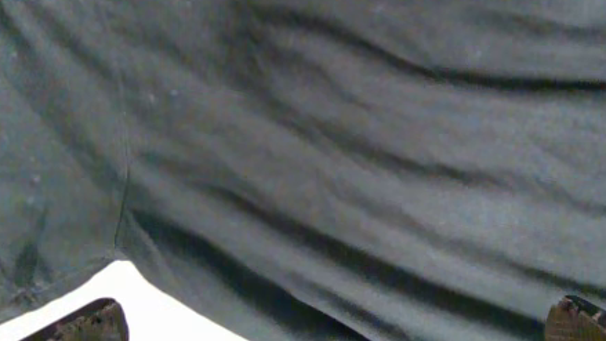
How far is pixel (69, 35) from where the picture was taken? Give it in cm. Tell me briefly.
The range from the camera to pixel (69, 35) is 20.8 cm.

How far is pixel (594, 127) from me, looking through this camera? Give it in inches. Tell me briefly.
Relative to the camera, pixel (594, 127) sits at a depth of 9.9 in.

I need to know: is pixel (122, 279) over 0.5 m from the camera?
No.

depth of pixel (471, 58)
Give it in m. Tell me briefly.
Along the camera's viewing axis, pixel (471, 58) is 0.232 m out.

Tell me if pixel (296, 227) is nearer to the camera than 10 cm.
No.

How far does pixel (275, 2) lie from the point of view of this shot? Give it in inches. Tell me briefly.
The range from the camera to pixel (275, 2) is 8.4 in.

